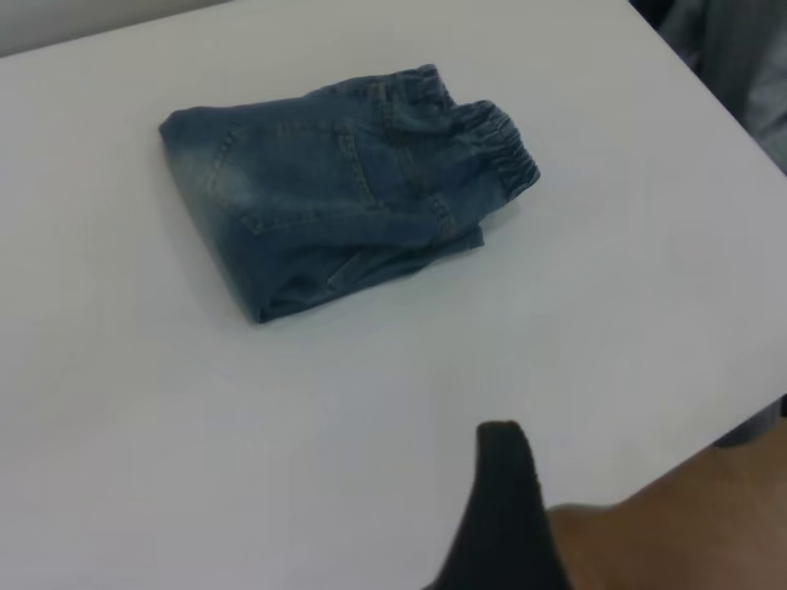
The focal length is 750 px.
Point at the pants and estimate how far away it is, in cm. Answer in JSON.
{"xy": [333, 183], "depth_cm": 59.6}
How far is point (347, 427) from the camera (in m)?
0.555
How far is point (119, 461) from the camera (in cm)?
51.5
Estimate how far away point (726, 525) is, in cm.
54.7
